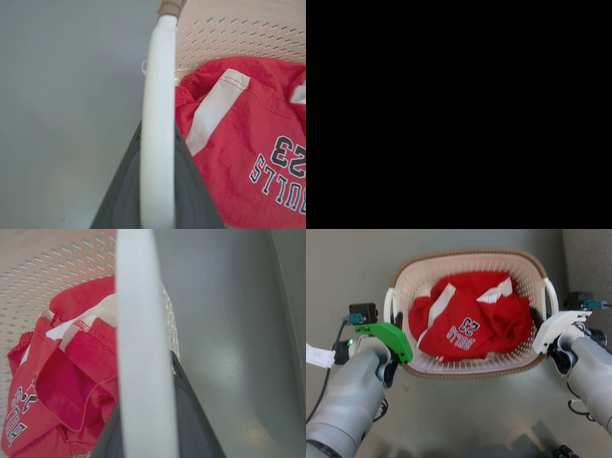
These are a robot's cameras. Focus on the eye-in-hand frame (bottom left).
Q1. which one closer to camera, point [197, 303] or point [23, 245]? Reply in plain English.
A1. Point [23, 245].

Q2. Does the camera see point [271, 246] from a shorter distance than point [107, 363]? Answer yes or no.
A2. No

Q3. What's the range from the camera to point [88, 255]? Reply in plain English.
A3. 14.1 cm or so.

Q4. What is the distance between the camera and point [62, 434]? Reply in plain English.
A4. Depth: 12.6 cm.

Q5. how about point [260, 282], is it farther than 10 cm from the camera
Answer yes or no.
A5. Yes

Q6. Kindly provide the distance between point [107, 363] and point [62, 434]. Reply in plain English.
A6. 7.4 cm or so.

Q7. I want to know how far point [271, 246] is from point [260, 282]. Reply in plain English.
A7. roughly 4.1 cm

